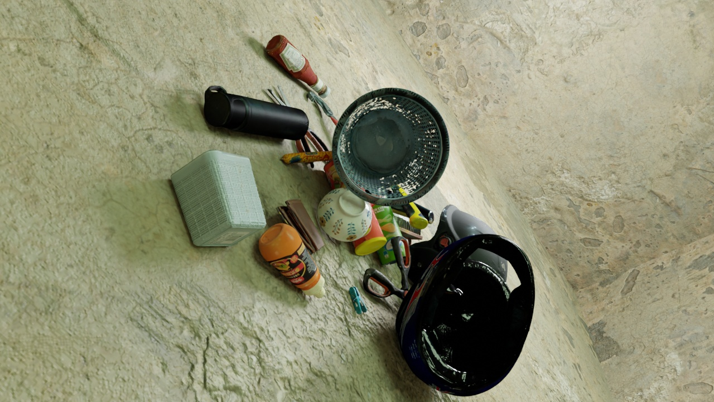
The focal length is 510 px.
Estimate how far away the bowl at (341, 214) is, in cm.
102.6
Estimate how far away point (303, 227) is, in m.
0.89
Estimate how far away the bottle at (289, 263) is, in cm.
83.5
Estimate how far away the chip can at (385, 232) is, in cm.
118.2
